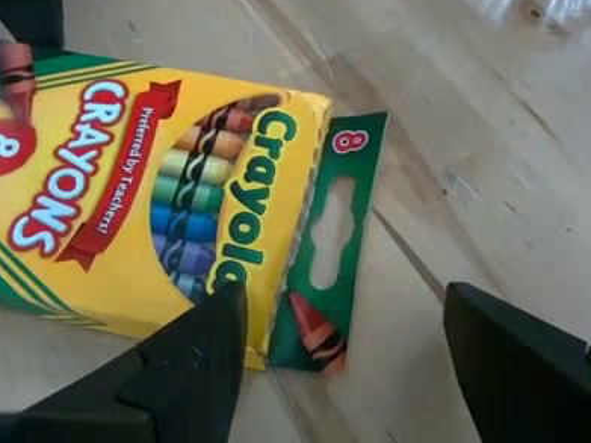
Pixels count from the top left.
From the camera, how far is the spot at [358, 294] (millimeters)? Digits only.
120

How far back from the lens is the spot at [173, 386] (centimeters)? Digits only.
6.5

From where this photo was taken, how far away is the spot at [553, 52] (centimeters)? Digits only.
14.1

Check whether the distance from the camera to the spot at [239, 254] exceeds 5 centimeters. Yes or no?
Yes

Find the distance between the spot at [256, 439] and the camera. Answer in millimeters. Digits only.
108

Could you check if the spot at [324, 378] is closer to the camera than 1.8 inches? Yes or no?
No

